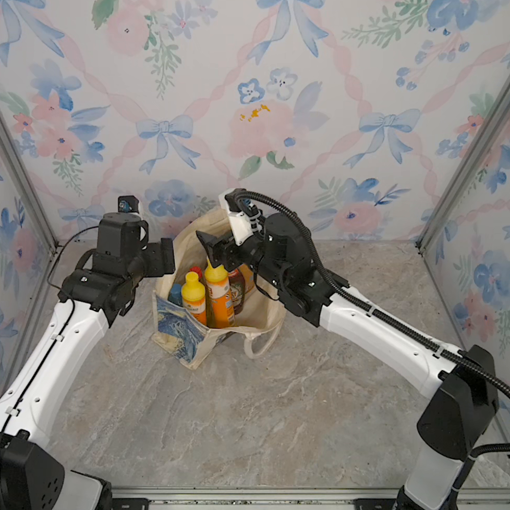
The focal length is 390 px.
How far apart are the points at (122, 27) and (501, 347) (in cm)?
112.8
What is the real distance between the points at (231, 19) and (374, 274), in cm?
76.8
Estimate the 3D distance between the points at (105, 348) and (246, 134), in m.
0.659
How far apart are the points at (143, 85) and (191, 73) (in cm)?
11.6
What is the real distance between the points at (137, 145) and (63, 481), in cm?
80.8
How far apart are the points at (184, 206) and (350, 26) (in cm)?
60.5
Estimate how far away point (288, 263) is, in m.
0.601
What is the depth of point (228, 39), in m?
0.835
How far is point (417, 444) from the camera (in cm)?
85.5
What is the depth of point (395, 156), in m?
1.048
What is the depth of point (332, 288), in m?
0.564
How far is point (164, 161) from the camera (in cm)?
106.2
